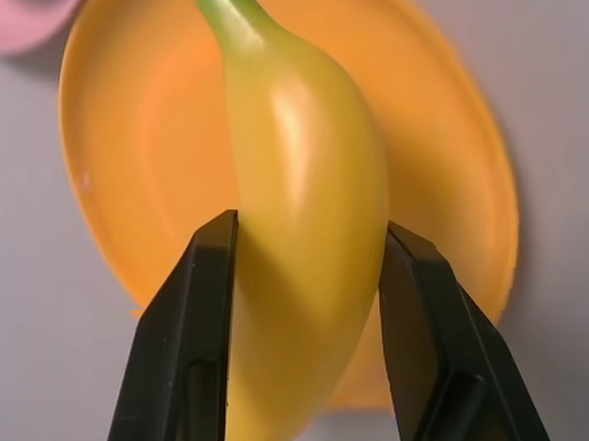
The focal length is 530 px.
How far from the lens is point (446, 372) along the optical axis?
8.3 centimetres

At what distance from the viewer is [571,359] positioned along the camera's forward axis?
0.624 feet

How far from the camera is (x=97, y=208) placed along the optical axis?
0.837ft

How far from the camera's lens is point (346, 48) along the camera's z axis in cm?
17.0

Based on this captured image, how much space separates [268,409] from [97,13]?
0.165 m

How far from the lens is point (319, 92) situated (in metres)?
0.103

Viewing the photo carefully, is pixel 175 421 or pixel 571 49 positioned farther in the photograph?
pixel 571 49

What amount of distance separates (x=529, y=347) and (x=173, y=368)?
0.524ft

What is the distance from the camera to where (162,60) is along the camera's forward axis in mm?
208

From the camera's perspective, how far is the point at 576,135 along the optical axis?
0.514 ft

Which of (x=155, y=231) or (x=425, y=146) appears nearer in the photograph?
(x=425, y=146)

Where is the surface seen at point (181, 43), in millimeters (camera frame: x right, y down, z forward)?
(-44, -69, 200)

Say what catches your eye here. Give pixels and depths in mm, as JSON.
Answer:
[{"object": "banana", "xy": [301, 231], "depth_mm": 105}]

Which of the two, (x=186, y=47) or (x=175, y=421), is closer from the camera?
(x=175, y=421)

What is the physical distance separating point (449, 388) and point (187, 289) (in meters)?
0.045

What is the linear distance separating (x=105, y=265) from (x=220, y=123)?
136 mm

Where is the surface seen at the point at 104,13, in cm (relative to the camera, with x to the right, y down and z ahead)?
(-7.5, -8.2, 20.0)

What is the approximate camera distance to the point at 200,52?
19.9 centimetres
